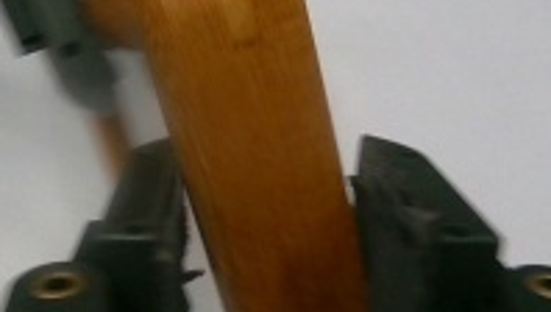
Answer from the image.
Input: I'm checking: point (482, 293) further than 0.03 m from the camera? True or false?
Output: True.
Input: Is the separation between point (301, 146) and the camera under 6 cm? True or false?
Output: False.
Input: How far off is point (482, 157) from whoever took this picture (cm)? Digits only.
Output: 34.8
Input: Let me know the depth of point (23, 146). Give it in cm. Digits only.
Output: 30.7
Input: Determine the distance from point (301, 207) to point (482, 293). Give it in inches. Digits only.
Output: 1.0
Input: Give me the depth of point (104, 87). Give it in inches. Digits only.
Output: 4.5
